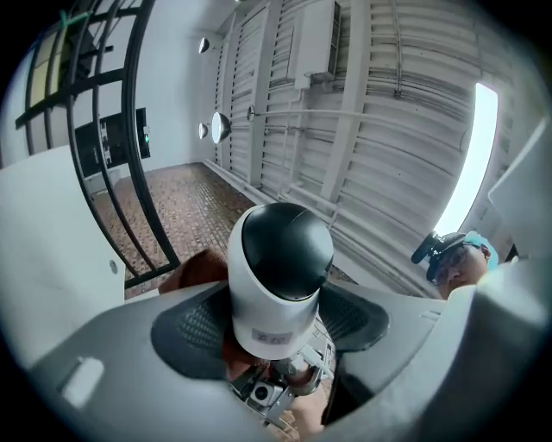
Measured in 3D, the distance from the point at (202, 181) to the point at (234, 183) is 0.91 metres.
The point at (202, 181) appears at a camera distance of 3.06 metres.
The estimated depth of the point at (169, 158) from the camera is 3.92 metres.
Looking through the camera, the point at (363, 217) is about 1.57 metres away.
Of the point at (335, 268) and the point at (311, 173), the more distant from the viewpoint is the point at (311, 173).
The picture puts the point at (161, 204) at a depth of 2.01 metres.
The depth at the point at (234, 183) is 3.01 metres.
